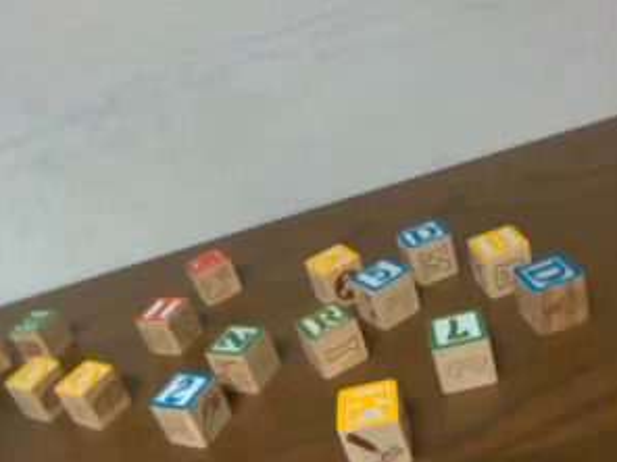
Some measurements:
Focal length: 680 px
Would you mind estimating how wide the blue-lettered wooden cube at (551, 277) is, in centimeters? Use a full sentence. The blue-lettered wooden cube at (551, 277) is roughly 3.8 cm across.
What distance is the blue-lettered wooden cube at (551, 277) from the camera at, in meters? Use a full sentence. The blue-lettered wooden cube at (551, 277) appears at a camera distance of 0.371 m.
